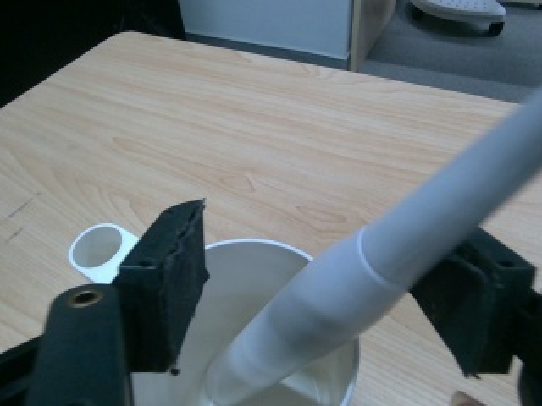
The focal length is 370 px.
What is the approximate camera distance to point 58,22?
1193 mm

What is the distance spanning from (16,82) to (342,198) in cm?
129.2

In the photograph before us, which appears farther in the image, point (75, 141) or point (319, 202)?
point (75, 141)

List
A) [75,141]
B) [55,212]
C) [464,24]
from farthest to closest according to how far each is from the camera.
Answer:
[464,24] → [75,141] → [55,212]

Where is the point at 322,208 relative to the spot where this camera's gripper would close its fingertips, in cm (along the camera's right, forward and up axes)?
(2.8, 15.7, 0.2)

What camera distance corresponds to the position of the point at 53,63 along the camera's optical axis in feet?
4.029

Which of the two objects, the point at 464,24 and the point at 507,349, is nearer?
the point at 507,349

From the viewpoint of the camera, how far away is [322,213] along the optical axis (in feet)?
0.874

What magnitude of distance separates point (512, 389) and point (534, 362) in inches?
6.10

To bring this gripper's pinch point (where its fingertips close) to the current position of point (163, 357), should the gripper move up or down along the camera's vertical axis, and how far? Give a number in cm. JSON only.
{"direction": "down", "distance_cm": 2.5}

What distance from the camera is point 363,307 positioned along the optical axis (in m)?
0.084

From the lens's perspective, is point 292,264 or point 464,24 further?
point 464,24

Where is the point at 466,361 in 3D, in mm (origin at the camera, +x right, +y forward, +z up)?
(41, 76, -33)

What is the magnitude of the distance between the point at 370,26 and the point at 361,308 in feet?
5.075

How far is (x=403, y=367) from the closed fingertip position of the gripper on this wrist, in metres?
0.131

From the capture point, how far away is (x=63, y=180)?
314 mm

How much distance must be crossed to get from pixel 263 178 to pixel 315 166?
4.3cm

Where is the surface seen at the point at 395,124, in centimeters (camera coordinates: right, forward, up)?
(10.9, 32.2, 6.9)

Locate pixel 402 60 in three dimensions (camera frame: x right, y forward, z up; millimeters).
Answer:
(516, 1437, 563)

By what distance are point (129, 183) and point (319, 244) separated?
16.4 centimetres

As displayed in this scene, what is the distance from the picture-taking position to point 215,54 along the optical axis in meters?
0.428

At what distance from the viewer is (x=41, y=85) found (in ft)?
1.372

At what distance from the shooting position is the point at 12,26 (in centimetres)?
109.7

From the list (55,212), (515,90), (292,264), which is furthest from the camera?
(515,90)

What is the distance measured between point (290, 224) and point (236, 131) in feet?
0.385

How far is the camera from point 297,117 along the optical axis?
0.340 metres

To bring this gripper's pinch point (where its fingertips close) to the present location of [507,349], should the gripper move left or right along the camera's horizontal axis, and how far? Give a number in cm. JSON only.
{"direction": "right", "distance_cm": 3.7}
